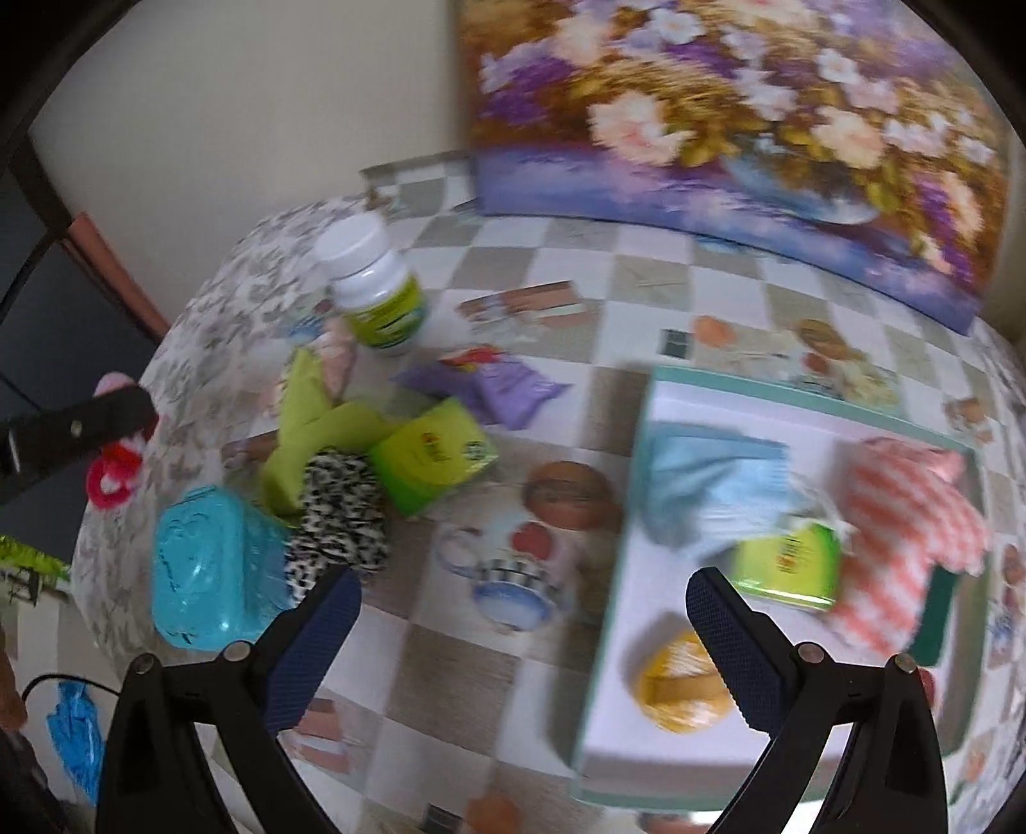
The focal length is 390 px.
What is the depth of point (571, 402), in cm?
24.3
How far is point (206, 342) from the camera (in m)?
0.36
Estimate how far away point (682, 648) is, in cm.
15.7
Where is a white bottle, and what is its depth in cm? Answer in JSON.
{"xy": [376, 290], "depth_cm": 22.4}
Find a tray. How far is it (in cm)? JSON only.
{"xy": [628, 763], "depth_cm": 14.8}
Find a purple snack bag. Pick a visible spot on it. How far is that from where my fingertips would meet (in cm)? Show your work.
Where the fingertips would meet: at (522, 560), depth: about 12.9 cm
Purple snack bag: at (511, 386), depth: about 21.6 cm
Ahead = object depth - fingertip depth = 21.6 - 12.9 = 8.7 cm
Right of the fingertips: about -0.6 cm
Down from the fingertips: about -7.3 cm
Distance = sqrt(ahead^2 + right^2 + down^2) = sqrt(8.7^2 + (-0.6)^2 + (-7.3)^2) = 11.4 cm
